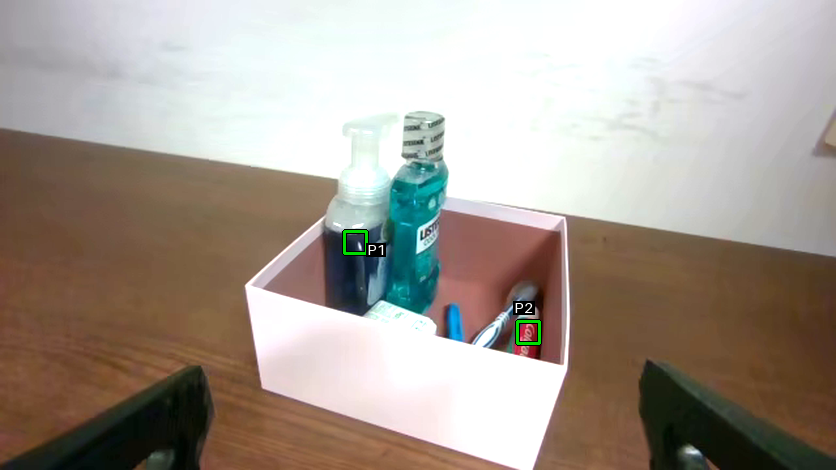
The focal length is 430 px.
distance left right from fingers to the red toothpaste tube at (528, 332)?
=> Right: 9.3 centimeters.
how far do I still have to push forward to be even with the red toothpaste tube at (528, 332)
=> 21.3 centimeters.
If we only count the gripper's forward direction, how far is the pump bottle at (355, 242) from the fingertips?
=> 22.3 centimeters.
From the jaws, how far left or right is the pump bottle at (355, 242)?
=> Left: 4.6 centimeters.
